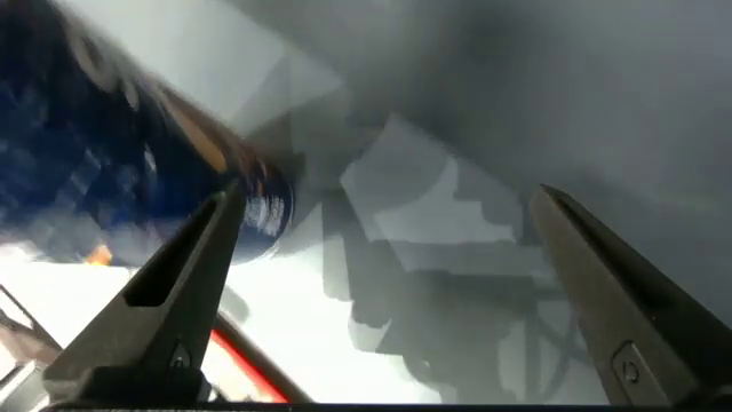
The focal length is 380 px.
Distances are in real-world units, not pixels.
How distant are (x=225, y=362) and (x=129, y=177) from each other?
0.518ft

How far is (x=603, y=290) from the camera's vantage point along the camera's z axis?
87 mm

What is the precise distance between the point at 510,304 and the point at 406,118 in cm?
11.9

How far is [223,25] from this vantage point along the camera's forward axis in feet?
0.831

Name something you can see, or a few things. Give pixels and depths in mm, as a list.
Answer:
- blue can (126, 149): 92 mm

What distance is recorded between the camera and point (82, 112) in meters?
0.080

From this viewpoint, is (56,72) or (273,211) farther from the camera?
(273,211)

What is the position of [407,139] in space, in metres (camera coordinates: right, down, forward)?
(0.025, -0.039, 0.219)

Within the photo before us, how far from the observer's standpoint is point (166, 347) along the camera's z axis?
73 millimetres

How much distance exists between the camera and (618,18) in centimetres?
21.6

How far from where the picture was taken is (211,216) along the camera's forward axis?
10.3cm

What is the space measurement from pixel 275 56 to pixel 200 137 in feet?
0.454

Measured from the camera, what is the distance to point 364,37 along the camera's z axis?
0.238m

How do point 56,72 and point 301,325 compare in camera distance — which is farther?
point 301,325

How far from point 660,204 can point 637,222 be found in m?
0.015

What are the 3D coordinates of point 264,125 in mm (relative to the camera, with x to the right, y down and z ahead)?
(-62, -50, 232)

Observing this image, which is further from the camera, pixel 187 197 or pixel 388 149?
pixel 388 149

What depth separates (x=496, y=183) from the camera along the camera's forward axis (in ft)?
0.678
